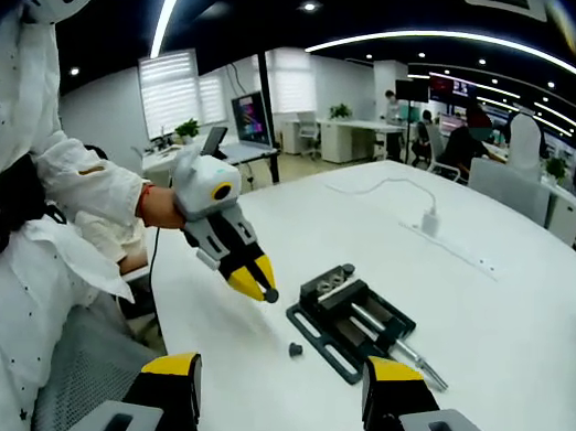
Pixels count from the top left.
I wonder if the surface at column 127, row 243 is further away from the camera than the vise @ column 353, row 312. Yes.
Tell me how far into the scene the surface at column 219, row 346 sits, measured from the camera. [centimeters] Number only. 27.3
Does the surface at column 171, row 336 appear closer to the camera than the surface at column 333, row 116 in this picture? Yes.
